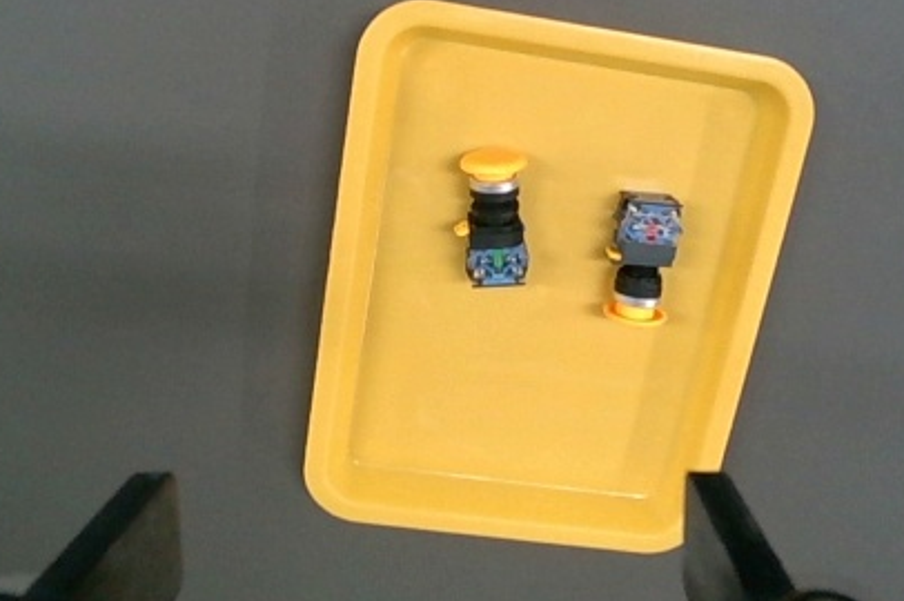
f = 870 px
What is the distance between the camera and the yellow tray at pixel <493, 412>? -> The yellow tray at pixel <493, 412> has a depth from the camera of 569 millimetres.
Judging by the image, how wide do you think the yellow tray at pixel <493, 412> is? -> The real-world width of the yellow tray at pixel <493, 412> is close to 264 millimetres.
